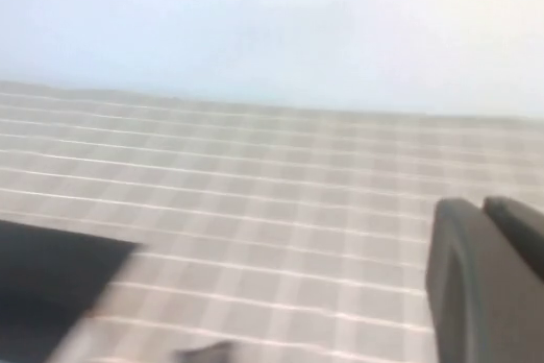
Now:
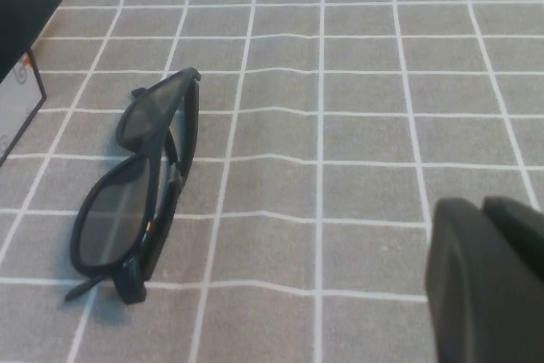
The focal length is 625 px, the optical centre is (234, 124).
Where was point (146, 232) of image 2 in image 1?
out of view
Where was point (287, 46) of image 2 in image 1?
[315, 320]
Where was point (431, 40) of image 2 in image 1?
hidden
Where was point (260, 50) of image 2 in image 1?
[291, 321]
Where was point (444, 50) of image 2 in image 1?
hidden
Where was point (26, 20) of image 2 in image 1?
[100, 276]
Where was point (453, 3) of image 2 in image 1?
hidden
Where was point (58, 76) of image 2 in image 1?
[115, 324]
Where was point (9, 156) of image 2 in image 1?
out of view
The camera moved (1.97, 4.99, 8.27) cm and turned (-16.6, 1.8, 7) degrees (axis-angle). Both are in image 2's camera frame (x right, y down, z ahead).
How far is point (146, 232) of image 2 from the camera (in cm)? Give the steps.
In image 1: out of view, so can't triangulate
Depth: about 26.9 cm
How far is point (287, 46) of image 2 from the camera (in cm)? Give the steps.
In image 1: (315, 320)
Lens distortion: small
With the camera's turn undone = (315, 320) rotated by (16.6, -1.8, -7) degrees = (303, 123)
Parallax in y = 123 - 46 = 77 px
Pixels from centre = 123 - 124 = -1 px
Depth = (focal length * move down - pixels from centre * move ahead) / parallax = (625 * 4.99 - (-1) * 8.27) / 77 = (3118.75 - (-8.27)) / 77 = 3127.02 / 77 = 40.6 cm
